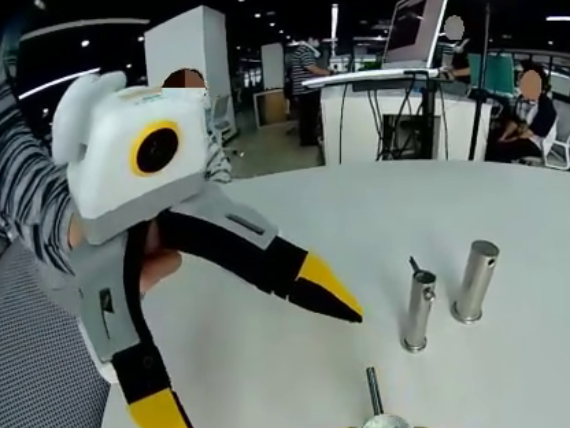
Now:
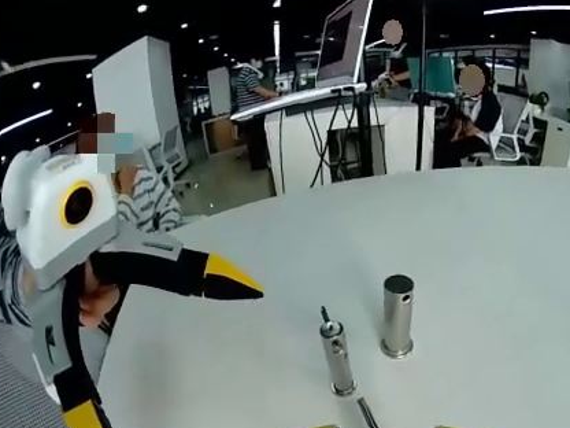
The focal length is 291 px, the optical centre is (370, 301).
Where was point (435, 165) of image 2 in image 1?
[487, 161]
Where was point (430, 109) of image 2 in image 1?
[487, 106]
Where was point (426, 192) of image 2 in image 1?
[485, 182]
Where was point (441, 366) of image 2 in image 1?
[506, 338]
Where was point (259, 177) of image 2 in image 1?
[308, 152]
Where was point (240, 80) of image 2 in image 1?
[295, 57]
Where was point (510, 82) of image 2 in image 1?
[565, 92]
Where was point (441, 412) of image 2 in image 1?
[506, 380]
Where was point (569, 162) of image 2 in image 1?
out of view
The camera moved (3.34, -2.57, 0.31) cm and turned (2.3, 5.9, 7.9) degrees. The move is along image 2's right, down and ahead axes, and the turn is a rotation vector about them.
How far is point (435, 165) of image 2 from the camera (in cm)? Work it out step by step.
In image 1: (487, 161)
Lens distortion: too large to triangulate
Estimated depth ≈ 202.2 cm
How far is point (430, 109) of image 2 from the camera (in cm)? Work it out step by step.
In image 1: (487, 106)
Lens distortion: too large to triangulate
Estimated depth ≈ 164.2 cm
